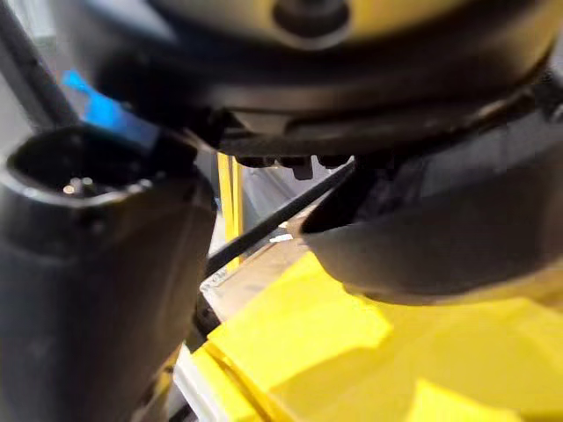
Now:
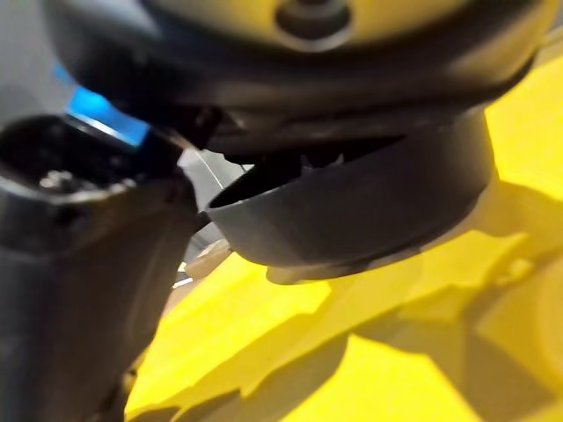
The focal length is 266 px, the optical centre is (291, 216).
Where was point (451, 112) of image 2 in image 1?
on the gripper
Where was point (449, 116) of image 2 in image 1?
on the gripper
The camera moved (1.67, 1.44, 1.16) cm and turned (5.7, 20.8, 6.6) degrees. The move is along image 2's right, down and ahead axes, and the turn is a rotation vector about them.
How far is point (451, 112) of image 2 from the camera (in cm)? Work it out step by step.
In image 1: it moves with the camera, so can't triangulate
Depth by eye ≈ 6.3 cm
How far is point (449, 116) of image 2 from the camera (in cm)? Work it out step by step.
In image 1: it moves with the camera, so can't triangulate
Depth by eye ≈ 6.4 cm
